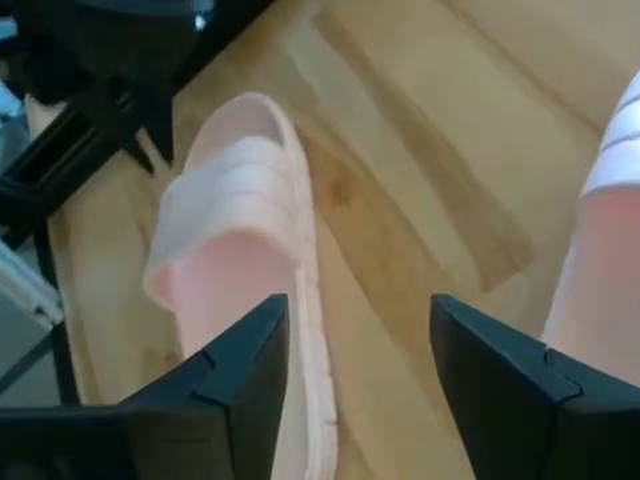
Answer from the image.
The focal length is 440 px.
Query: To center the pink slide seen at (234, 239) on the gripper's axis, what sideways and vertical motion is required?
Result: 6.5 cm left, then 2.8 cm down
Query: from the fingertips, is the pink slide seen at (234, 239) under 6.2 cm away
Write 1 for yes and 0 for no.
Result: 0
